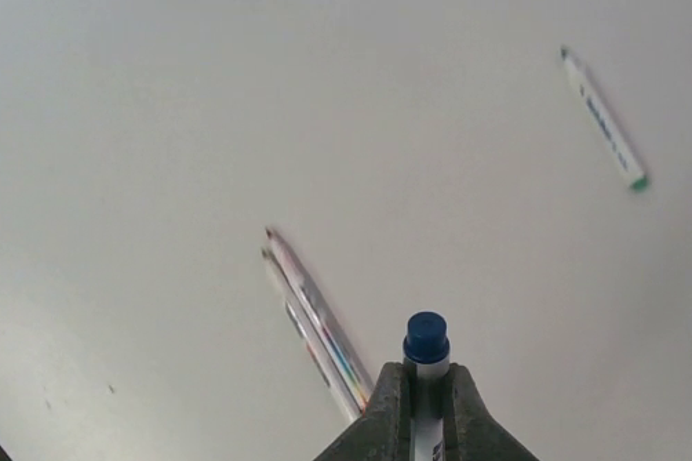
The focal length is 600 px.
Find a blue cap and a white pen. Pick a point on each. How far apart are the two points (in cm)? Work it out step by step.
Blue cap: at (425, 342), depth ≈ 12.8 cm
White pen: at (623, 156), depth ≈ 40.8 cm
Difference in the image plane ≈ 17.2 cm
Depth difference = 40.8 − 12.8 = 28.0 cm
Straight-line distance = √(difference in the image plane² + depth difference²) = √(17.2² + 28.0²) = 32.9 cm
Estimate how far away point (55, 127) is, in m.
0.376
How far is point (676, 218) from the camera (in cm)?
41.1
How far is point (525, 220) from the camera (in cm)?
40.0
